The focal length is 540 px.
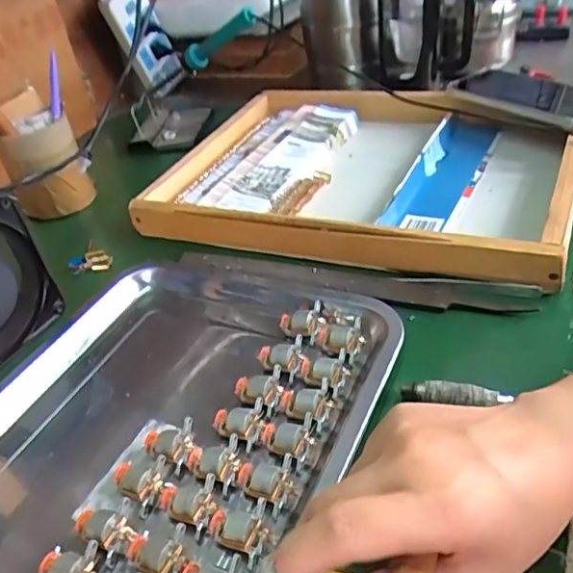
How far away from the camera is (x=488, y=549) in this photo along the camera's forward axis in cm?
19.9

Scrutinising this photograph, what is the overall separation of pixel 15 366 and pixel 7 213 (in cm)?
13.3

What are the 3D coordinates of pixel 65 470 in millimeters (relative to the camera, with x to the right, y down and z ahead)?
(-235, 196, 566)

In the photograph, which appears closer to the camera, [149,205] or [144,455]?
[144,455]

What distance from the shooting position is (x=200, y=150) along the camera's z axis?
25.15 inches

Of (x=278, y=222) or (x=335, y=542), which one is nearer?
(x=335, y=542)

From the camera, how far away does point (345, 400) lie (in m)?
0.364

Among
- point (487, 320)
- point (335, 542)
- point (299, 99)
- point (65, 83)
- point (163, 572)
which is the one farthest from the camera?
point (65, 83)

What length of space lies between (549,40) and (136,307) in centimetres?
82.5

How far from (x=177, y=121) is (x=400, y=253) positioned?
1.671ft

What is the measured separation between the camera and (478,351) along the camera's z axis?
37.8 cm

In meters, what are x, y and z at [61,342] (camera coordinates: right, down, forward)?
(-0.203, 0.050, 0.480)

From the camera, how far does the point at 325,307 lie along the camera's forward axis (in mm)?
416

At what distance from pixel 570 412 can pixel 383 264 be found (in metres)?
0.229

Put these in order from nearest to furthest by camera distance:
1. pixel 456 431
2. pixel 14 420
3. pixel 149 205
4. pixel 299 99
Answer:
pixel 456 431 < pixel 14 420 < pixel 149 205 < pixel 299 99

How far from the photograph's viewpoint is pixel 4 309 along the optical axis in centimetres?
42.5

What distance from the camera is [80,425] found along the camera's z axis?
55.1 cm

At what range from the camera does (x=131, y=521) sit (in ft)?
1.016

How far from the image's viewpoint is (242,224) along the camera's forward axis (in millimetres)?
494

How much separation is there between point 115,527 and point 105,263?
294 mm

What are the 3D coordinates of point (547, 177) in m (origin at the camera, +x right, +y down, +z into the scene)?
(0.254, -0.106, 0.531)

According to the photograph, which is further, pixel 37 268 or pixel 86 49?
pixel 86 49

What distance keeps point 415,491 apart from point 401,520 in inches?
0.47
